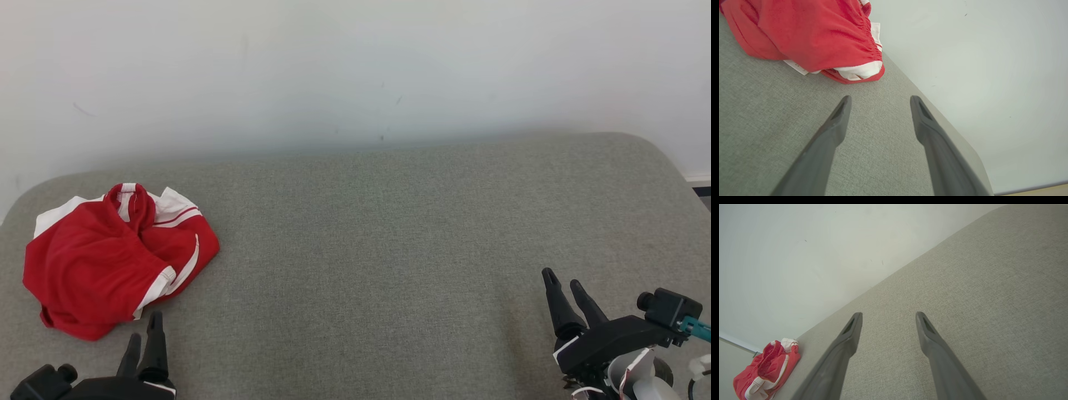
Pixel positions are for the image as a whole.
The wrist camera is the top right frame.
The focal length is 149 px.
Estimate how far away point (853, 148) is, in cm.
17.8
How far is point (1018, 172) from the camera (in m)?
0.901
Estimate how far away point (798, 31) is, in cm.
12.9
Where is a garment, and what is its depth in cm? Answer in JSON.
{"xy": [806, 28], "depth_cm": 12.7}
